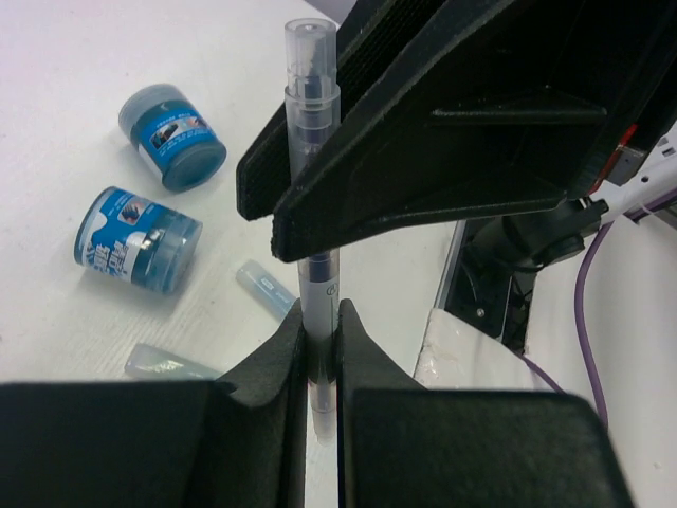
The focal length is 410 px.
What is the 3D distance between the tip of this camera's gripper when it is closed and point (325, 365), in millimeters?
27

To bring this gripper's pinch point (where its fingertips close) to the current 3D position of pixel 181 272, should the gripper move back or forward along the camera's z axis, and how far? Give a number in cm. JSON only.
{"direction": "forward", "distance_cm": 17.7}

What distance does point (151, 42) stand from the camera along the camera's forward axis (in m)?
0.45

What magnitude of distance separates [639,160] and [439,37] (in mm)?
71

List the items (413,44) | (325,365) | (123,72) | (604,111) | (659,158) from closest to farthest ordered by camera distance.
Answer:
(413,44) < (604,111) < (325,365) < (659,158) < (123,72)

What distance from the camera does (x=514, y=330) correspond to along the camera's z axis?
476mm

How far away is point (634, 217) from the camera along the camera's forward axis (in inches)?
26.84

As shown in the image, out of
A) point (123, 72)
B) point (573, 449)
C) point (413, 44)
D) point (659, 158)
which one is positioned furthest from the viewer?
point (123, 72)

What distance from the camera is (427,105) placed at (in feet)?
0.24

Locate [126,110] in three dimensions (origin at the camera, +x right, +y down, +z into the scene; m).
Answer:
(-0.183, -0.123, 0.343)

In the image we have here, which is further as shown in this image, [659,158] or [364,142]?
[659,158]

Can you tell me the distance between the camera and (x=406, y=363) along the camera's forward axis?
403 millimetres

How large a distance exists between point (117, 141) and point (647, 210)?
2.497ft

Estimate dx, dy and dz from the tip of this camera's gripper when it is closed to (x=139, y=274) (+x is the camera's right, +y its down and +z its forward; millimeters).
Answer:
(-140, -12, 148)

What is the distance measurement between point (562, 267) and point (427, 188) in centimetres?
54.7

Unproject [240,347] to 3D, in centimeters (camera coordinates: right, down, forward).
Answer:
(-8.8, 7.6, 34.6)

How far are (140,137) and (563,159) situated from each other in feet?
1.11

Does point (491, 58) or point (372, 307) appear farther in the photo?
point (372, 307)

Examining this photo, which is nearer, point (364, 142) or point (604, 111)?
point (364, 142)

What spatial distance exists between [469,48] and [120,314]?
328mm

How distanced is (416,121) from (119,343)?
0.31 meters

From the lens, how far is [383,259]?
1.464 feet

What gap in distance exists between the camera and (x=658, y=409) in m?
0.52

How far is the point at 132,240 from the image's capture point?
28.6 cm

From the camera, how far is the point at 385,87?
6.8cm

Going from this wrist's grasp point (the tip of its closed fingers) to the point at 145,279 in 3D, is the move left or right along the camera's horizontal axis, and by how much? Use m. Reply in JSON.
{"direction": "left", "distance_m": 0.137}

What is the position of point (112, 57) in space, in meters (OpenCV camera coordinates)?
(-0.237, -0.204, 0.416)
